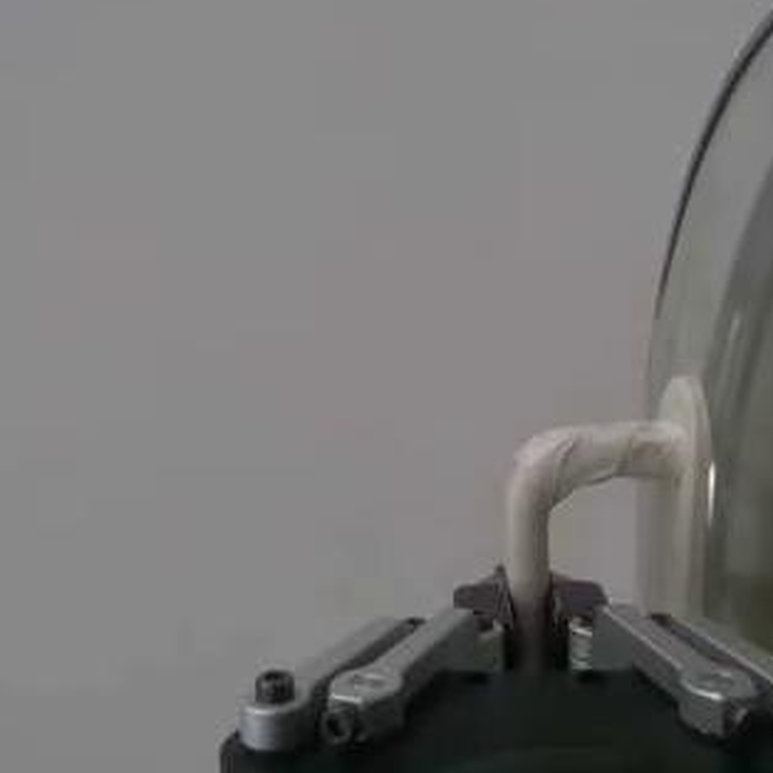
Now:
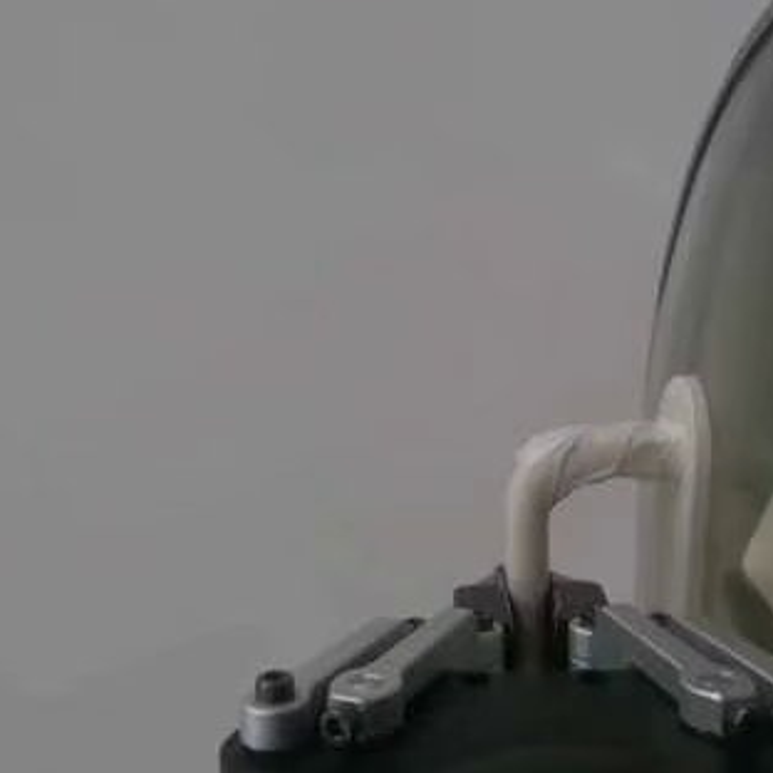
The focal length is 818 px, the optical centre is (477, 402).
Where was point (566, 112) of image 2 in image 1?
[618, 113]
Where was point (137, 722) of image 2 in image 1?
[153, 694]
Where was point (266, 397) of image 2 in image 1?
[301, 379]
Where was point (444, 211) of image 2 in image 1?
[490, 205]
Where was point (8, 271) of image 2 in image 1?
[52, 237]
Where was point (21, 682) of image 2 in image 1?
[40, 647]
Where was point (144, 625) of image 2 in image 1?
[166, 599]
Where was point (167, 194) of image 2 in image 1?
[215, 170]
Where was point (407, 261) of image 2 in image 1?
[450, 252]
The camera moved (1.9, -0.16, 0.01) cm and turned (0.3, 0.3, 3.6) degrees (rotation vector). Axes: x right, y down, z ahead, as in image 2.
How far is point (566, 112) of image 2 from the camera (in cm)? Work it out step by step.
In image 1: (618, 113)
Lens distortion: small
Without the rotation = (618, 113) rotated by (-0.3, -0.3, -3.6) degrees = (595, 110)
Disparity in x = 595 - 566 = 29 px
Pixels from centre = 595 - 477 = 118 px
Depth = (focal length · move right - pixels from centre · move ahead) / disparity = (818 · 1.9 - 118 · 0.01) / 29 = (1554.2 - 1.18) / 29 = 1553.02 / 29 = 53.6 cm
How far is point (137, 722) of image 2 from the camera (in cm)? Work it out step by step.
In image 1: (153, 694)
Lens distortion: small
Without the rotation = (153, 694) rotated by (-0.3, -0.3, -3.6) degrees = (167, 719)
Disparity in x = 167 - 137 = 30 px
Pixels from centre = 167 - 477 = -310 px
Depth = (focal length · move right - pixels from centre · move ahead) / disparity = (818 · 1.9 - (-310) · 0.01) / 30 = (1554.2 - (-3.1)) / 30 = 1557.3 / 30 = 51.9 cm
